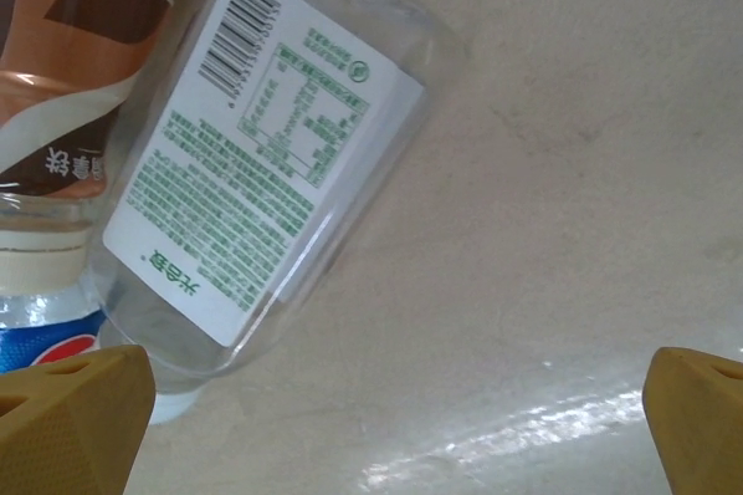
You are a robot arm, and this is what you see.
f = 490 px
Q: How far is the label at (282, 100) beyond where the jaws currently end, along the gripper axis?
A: about 5.3 centimetres
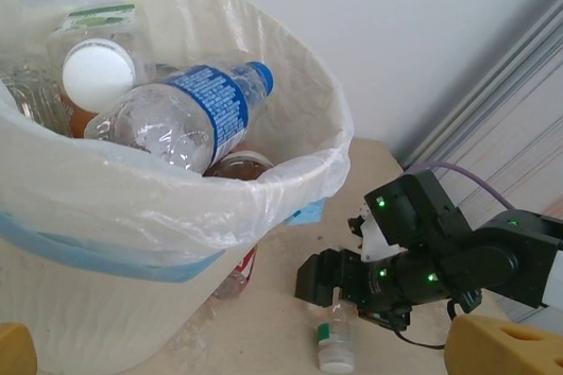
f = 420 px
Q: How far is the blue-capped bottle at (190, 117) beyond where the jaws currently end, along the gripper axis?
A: about 13.0 centimetres
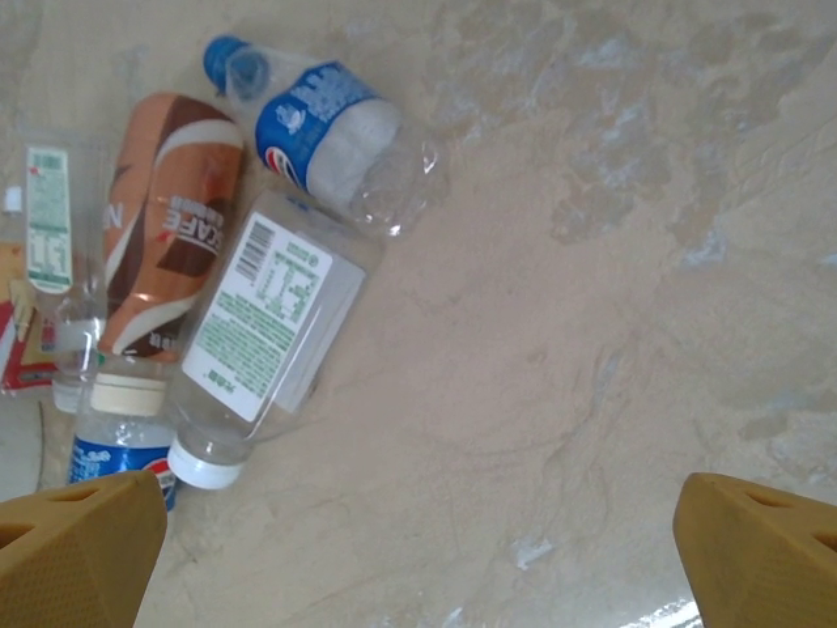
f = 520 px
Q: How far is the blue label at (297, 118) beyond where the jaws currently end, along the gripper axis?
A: about 18.7 centimetres
